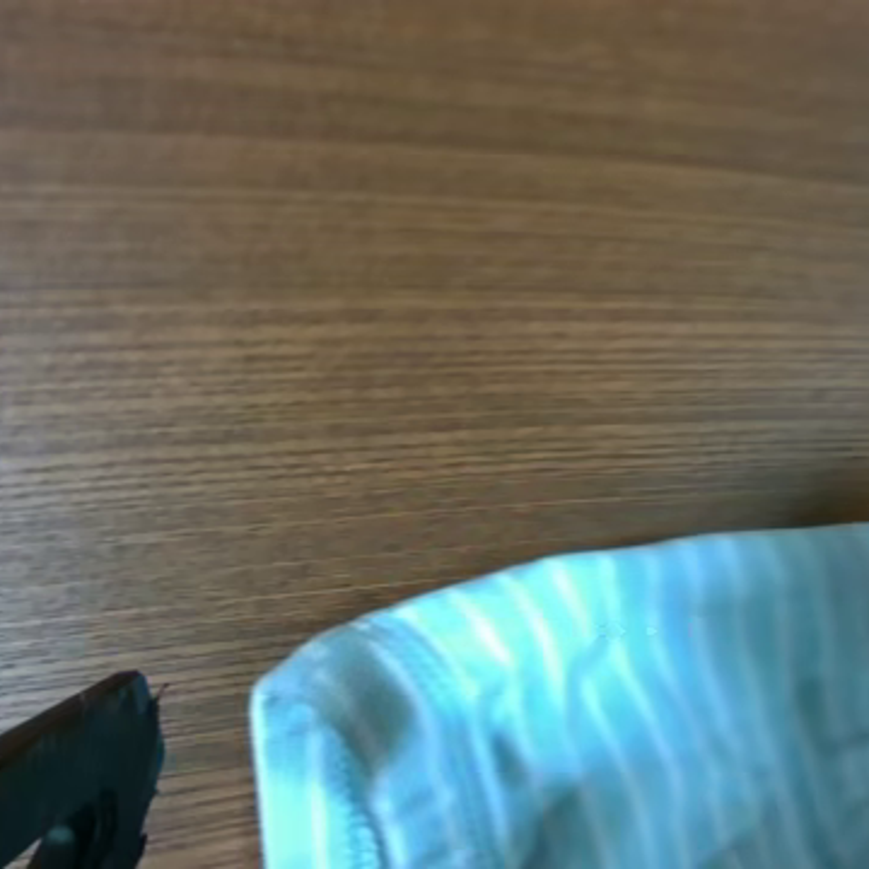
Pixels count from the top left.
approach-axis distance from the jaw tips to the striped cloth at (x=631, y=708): 2.4 inches
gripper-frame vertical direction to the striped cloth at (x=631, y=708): down
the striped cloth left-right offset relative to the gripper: 0.8 inches right
